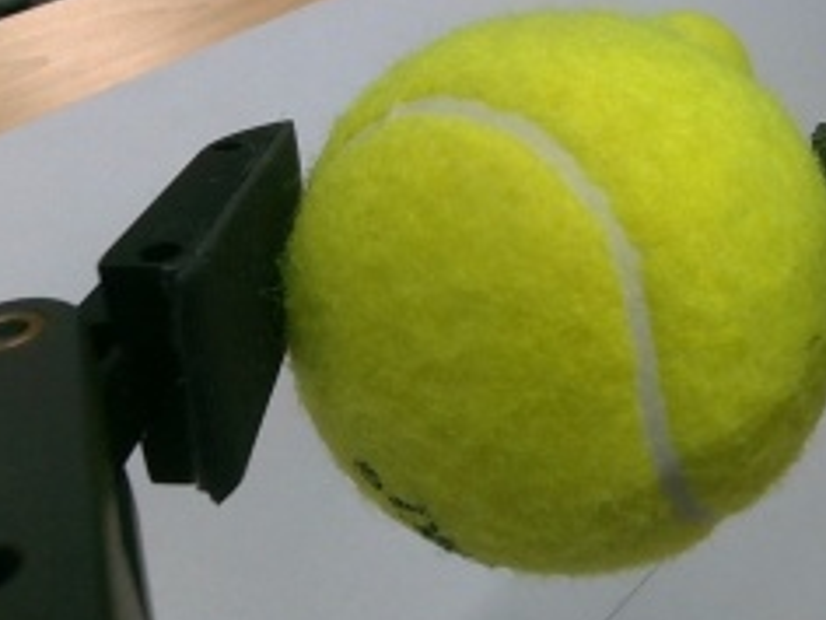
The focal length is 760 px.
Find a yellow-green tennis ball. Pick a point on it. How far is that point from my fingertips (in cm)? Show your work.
Where the fingertips would meet: at (537, 208), depth ≈ 10.8 cm
Yellow-green tennis ball: at (568, 250), depth ≈ 7.5 cm
Forward = object depth - fingertip depth = 7.5 - 10.8 = -3.3 cm
Right of the fingertips ≈ 0.2 cm
Down from the fingertips ≈ 0.5 cm
Total distance = sqrt(forward^2 + right^2 + down^2) = sqrt((-3.3)^2 + 0.2^2 + 0.5^2) = 3.3 cm
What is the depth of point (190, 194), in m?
0.088
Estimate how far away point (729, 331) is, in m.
0.077
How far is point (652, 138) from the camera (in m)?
0.077
